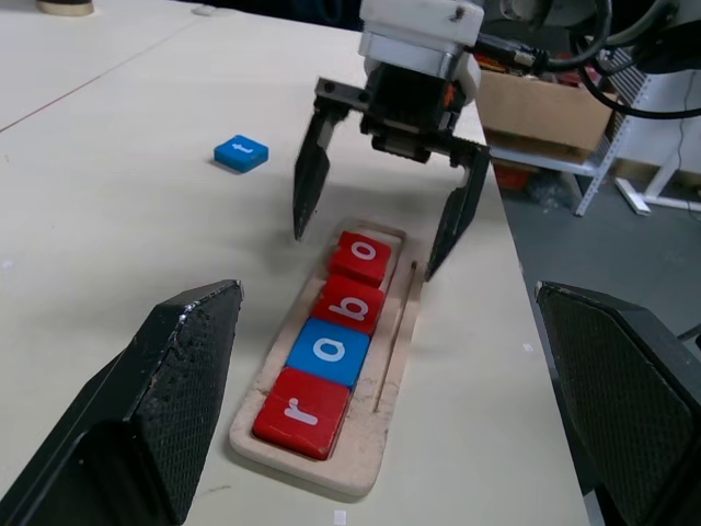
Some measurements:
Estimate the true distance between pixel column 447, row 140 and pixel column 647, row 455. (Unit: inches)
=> 7.4in
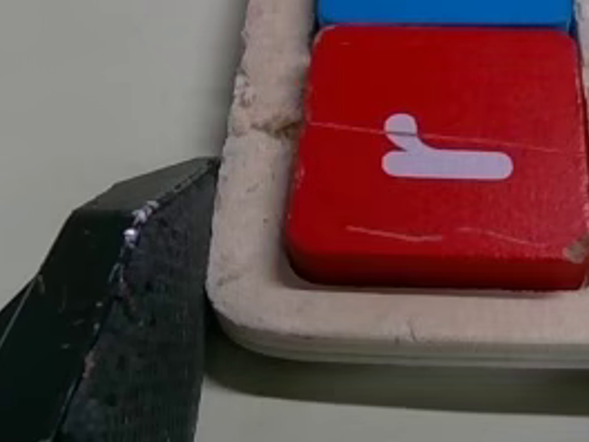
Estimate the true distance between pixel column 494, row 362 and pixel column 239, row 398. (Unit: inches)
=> 1.1in
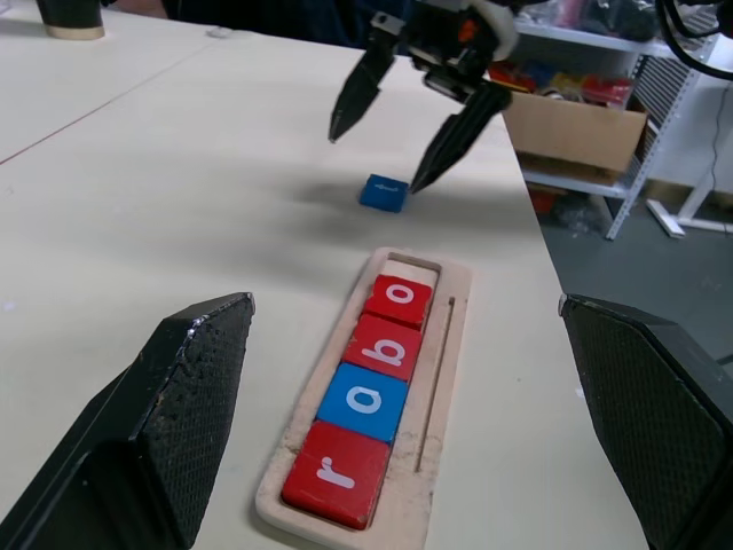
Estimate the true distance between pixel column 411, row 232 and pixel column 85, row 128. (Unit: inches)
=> 11.1in
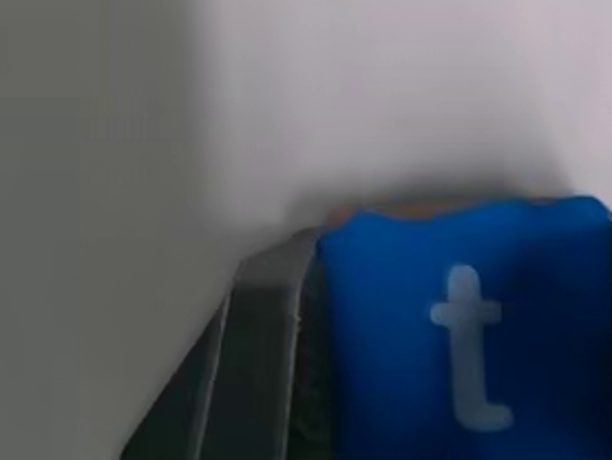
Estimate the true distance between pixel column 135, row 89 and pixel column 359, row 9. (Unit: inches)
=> 1.3in
